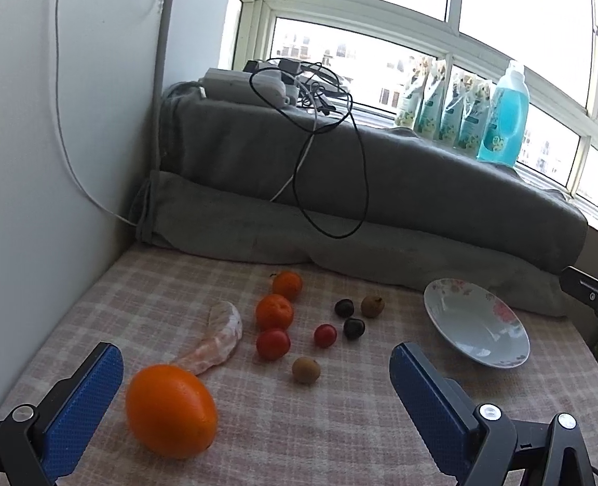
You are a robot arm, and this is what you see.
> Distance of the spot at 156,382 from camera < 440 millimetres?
Yes.
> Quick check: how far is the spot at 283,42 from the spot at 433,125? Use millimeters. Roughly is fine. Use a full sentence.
A straight line from the spot at 283,42 to the spot at 433,125 would be 655 millimetres long.
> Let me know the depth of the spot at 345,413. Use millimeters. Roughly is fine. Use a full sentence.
Measured from the camera, the spot at 345,413 is 255 millimetres away.
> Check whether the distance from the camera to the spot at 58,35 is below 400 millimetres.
Yes.
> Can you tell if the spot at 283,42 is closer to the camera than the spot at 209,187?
No.
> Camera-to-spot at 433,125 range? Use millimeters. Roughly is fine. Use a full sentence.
The camera's distance to the spot at 433,125 comes out to 768 millimetres.
